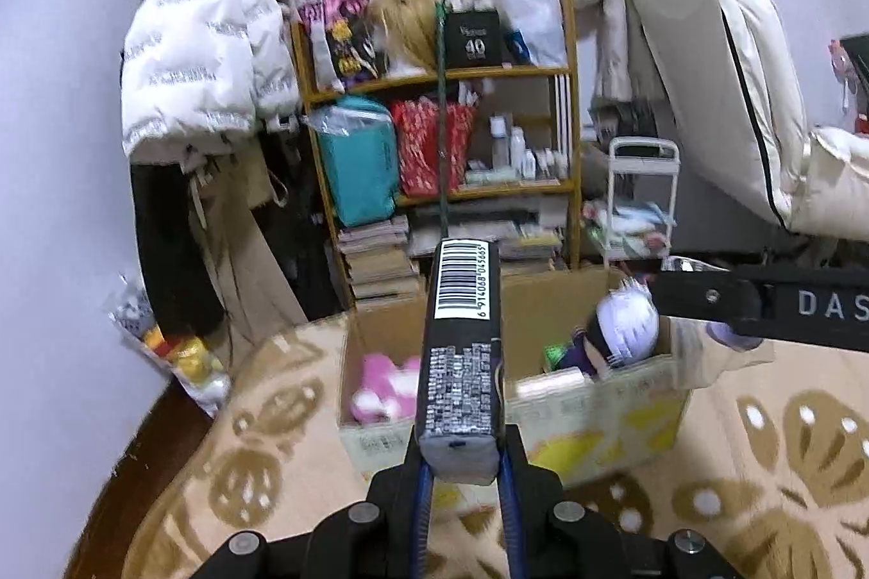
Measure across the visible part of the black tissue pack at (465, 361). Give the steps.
True span ≈ 1.9 cm
Endpoints: (422, 361), (501, 361)
Apparent span = 501 − 422 = 79 px
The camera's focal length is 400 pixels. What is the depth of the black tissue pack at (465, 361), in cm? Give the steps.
Depth = focal length × true span ÷ apparent span = 400 × 1.9 ÷ 79 = 9.6 cm
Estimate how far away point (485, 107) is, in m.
1.064
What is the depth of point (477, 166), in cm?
109.4
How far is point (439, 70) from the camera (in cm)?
78.2
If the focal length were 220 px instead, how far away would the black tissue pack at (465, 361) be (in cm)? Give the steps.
Depth = focal length × true span ÷ apparent span = 220 × 1.9 ÷ 79 = 5.3 cm
